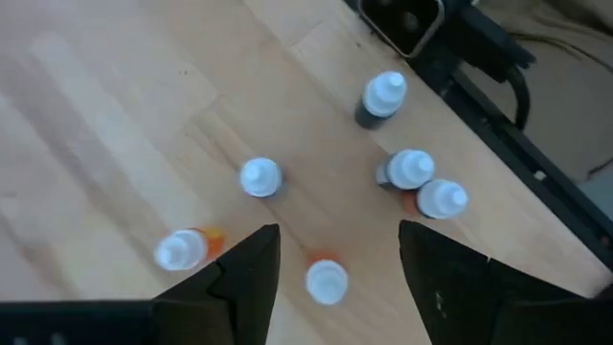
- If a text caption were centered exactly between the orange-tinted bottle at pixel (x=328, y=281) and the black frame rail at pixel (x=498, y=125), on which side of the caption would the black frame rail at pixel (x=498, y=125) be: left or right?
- right
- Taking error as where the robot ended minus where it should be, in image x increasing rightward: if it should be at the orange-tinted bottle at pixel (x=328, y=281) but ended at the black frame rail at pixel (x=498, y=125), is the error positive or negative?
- positive
